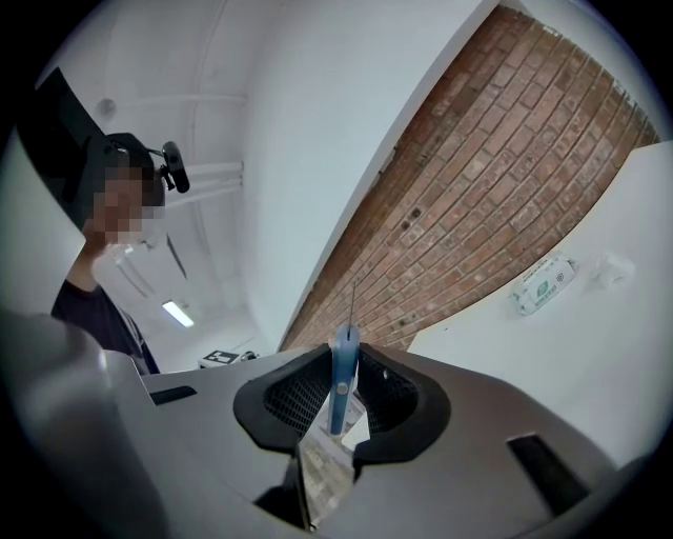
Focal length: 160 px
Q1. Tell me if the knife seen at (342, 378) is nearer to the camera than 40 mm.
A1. no

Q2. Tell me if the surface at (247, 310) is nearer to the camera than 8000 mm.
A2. yes

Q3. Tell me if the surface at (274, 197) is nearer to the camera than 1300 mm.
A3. yes

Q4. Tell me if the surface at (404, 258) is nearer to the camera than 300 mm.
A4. no

